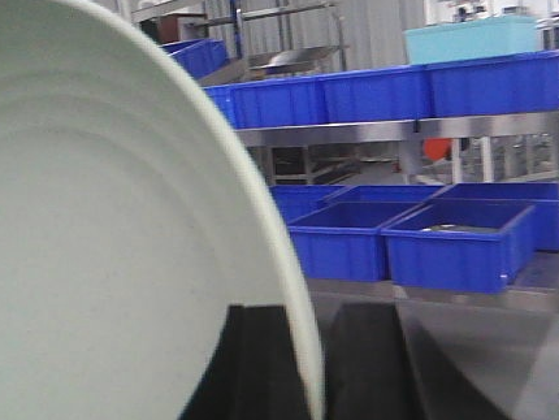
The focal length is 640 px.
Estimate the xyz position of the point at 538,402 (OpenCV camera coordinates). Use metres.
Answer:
(0.797, 0.591, 1.978)

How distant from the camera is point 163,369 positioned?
0.160 meters

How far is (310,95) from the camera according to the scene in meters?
1.873

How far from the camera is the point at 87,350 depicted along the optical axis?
0.567 ft

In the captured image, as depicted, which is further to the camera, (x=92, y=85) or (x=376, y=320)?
(x=92, y=85)

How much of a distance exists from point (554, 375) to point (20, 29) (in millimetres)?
2237

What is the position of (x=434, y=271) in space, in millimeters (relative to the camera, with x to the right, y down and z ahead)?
(407, 160, 1673)

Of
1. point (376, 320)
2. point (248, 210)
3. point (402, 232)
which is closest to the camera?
point (376, 320)

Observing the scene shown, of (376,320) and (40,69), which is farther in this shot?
(40,69)

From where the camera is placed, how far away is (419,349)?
10.0 centimetres

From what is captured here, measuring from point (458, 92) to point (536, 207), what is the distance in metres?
0.435

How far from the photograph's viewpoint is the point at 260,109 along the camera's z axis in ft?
6.564

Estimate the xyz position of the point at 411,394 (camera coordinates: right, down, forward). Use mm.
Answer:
(18, 26, 91)

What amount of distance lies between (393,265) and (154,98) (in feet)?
5.459

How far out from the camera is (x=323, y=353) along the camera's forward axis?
0.100 m

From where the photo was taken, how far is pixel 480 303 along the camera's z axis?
1633 millimetres

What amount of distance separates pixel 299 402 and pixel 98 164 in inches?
4.03

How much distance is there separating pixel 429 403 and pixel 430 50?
1.745 metres

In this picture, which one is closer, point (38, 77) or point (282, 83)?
point (38, 77)

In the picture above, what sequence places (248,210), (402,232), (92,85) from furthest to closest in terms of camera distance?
(402,232), (92,85), (248,210)

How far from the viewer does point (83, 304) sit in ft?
0.572

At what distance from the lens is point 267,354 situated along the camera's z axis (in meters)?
0.099
